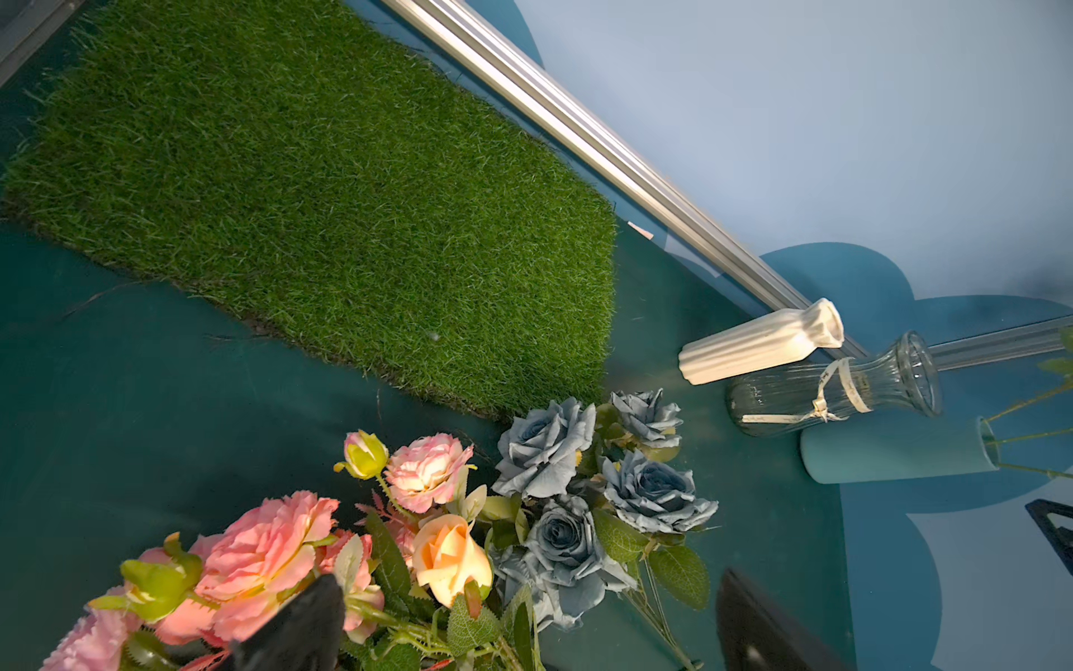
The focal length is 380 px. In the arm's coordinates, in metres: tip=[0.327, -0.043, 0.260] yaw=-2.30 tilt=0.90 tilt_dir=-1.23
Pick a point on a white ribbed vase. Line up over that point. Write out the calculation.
White ribbed vase: pixel (780, 336)
Going straight down, the gripper lands at: (383, 521)
Gap right in the picture ≈ 0.391 m
Gap up in the picture ≈ 0.169 m
Picture right, in the arm's axes = (cos(yaw), sin(yaw)) = (cos(-2.30), sin(-2.30)) = (-0.666, -0.746)
Picture up, in the arm's axes = (-sin(yaw), cos(yaw)) = (0.746, -0.666)
Move = gap right × picture right + gap up × picture up = 0.391 × (-0.666, -0.746) + 0.169 × (0.746, -0.666) = (-0.134, -0.404) m
Goal = tip + move = (0.327, -0.043) + (-0.134, -0.404) = (0.193, -0.447) m
Distance to move = √((-0.134)² + (-0.404)²) = 0.426 m
Lined up already (within 0.02 m)? 0.426 ≥ 0.02, so no
